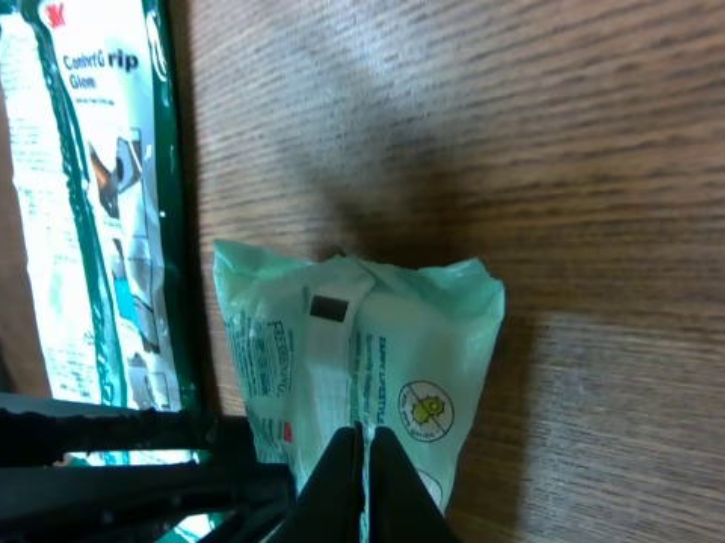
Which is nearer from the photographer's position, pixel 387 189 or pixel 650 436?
pixel 650 436

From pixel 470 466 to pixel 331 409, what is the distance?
0.148 ft

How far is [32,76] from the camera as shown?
0.203 metres

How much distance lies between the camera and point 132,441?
5.55 inches

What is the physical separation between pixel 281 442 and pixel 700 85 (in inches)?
4.70

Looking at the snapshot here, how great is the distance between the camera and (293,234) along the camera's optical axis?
151 millimetres

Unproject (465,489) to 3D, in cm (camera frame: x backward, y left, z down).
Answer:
(-13.5, -2.9, 6.0)

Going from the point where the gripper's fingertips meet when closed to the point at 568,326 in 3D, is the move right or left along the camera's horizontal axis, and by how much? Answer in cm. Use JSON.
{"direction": "right", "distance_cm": 4.4}

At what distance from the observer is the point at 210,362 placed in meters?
0.201

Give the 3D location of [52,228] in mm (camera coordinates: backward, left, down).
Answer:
(-232, 147, -20)

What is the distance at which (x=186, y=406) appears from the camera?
0.198m

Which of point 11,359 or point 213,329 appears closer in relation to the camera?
point 213,329

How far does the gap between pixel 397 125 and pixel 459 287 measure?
1.66 inches

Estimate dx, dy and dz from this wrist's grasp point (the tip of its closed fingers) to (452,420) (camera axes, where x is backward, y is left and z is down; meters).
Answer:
(-0.009, -0.019, -0.003)

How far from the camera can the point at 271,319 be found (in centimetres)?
12.2

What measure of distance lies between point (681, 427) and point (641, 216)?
4.3cm

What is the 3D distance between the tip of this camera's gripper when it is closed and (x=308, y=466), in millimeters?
35

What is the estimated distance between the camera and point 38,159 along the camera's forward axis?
8.72 inches

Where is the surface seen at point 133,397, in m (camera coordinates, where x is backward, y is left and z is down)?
(-0.231, 0.108, 0.060)

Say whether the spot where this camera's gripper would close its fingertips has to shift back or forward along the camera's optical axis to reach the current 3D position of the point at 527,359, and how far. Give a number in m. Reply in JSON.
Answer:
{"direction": "forward", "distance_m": 0.019}

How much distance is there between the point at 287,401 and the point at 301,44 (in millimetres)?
94

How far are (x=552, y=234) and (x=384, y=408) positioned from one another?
2.03 inches

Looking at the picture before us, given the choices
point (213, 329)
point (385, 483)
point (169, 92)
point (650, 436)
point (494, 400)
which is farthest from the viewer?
point (213, 329)

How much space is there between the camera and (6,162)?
288 mm

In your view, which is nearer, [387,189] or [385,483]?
[385,483]

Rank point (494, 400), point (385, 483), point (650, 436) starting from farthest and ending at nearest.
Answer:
point (494, 400) → point (650, 436) → point (385, 483)

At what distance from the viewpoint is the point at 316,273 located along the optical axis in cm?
12.2
